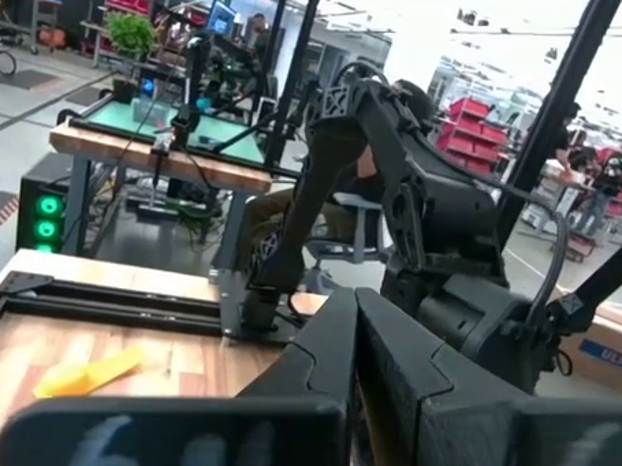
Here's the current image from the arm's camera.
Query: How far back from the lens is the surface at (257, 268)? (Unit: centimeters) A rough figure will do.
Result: 69cm
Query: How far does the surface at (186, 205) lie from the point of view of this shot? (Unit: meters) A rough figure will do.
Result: 2.93m
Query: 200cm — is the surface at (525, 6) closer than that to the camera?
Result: no
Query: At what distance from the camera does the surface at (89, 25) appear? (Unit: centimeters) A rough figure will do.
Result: 528cm
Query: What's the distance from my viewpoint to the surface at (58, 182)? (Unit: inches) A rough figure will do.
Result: 77in
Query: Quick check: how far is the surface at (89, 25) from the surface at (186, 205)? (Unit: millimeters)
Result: 3765mm
